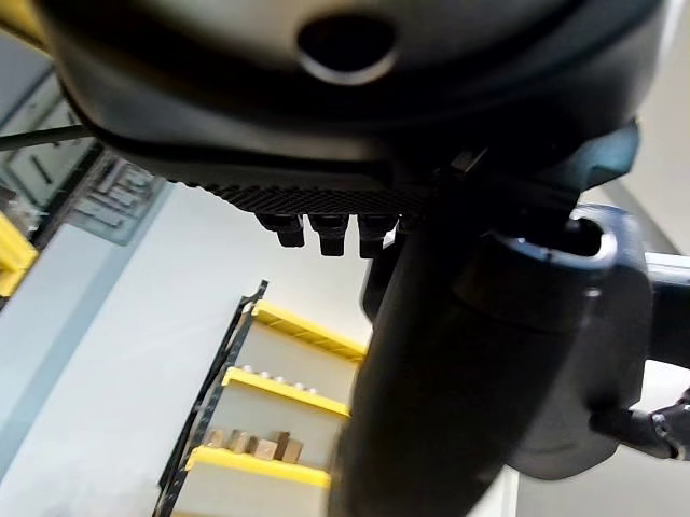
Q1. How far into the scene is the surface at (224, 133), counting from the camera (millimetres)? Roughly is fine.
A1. 55 millimetres.

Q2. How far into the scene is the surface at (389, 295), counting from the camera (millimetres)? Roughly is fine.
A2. 77 millimetres.

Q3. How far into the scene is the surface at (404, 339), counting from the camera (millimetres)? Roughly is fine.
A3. 70 millimetres.

